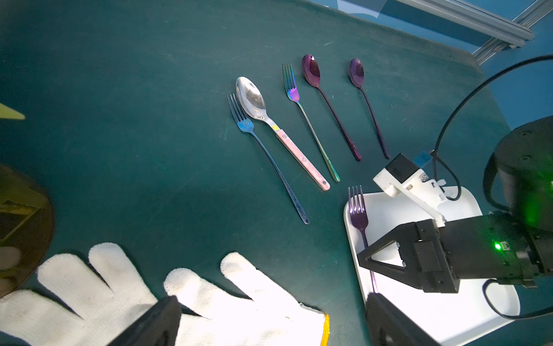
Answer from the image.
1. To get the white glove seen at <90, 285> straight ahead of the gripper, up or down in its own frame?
down
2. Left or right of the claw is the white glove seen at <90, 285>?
left
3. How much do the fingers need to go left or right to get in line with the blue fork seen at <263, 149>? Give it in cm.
left 1.5
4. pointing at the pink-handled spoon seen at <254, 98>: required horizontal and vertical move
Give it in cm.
left 2.9, up 6.3
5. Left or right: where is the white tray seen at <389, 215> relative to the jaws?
right
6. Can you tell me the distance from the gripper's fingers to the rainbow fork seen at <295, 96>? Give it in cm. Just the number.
31.4
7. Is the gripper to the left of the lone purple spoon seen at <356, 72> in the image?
yes
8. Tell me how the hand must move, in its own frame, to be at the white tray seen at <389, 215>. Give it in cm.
right 19.2, down 9.9, forward 19.9
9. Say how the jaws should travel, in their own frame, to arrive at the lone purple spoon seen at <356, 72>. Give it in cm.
right 17.1, up 10.0, forward 38.6
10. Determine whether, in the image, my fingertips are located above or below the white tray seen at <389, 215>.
below
